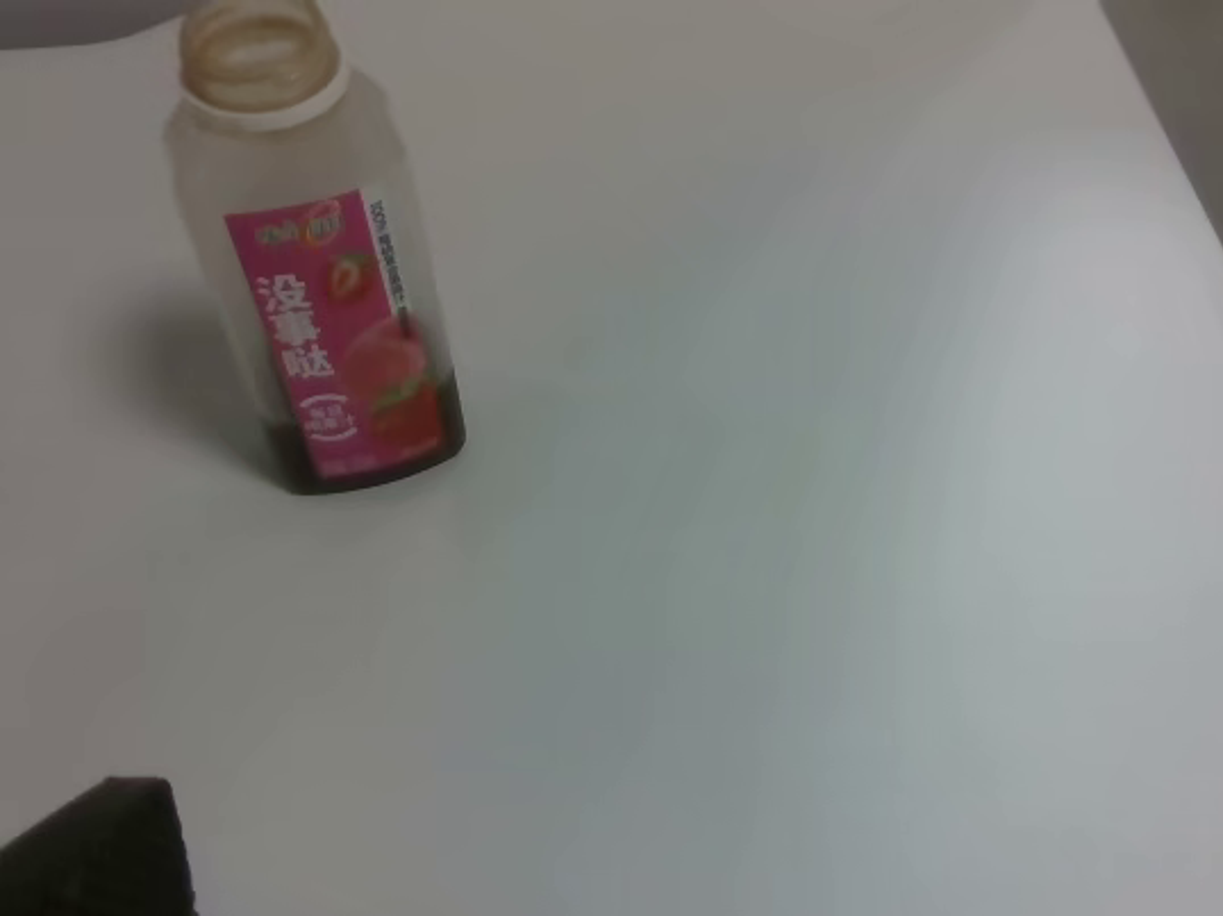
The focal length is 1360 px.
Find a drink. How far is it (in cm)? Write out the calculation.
Position in the image: (319, 285)
Opposite edges: (205, 273), (419, 202)
Size in pixels = sqrt((419 - 205)^2 + (273 - 202)^2) = 225 px
Physical size ≈ 6.0 cm
Distance from the camera = focal length * physical size / size in pixels = 1360 * 6.0 / 225 = 36.3 cm
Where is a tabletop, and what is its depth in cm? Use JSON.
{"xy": [910, 569], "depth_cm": 41.9}
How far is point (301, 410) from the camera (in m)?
0.405
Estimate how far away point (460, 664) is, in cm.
39.3
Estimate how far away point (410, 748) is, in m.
0.375
